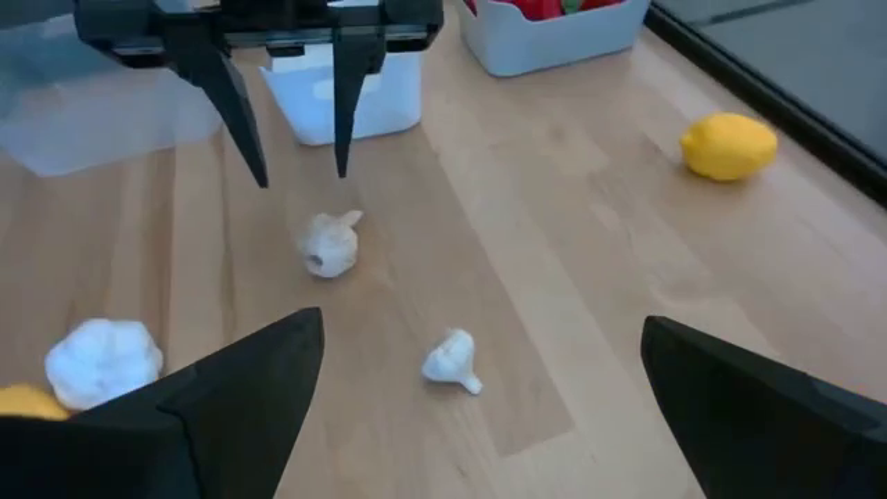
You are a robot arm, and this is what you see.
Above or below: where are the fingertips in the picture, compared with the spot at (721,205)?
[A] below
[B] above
A
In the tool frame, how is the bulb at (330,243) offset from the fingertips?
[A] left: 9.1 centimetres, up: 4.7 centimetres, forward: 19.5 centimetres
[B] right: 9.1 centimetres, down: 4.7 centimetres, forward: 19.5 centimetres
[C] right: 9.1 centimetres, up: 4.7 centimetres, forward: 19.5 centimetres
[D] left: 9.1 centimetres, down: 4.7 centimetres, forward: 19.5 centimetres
D
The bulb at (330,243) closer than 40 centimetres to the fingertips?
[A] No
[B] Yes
B
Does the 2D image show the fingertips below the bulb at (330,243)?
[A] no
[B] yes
B
